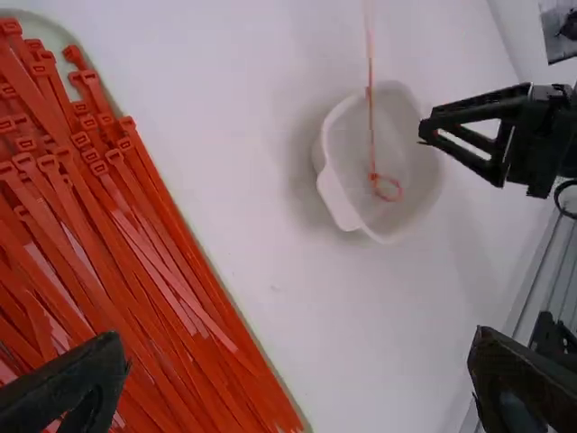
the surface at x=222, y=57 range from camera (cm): 30.9
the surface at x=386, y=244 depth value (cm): 40.1
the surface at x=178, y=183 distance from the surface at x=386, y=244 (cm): 24.1
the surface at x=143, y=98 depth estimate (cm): 25.9
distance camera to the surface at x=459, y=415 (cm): 42.6
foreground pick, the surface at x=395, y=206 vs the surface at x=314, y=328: surface at x=314, y=328
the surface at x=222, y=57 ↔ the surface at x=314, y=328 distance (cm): 25.5
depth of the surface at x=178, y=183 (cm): 26.3
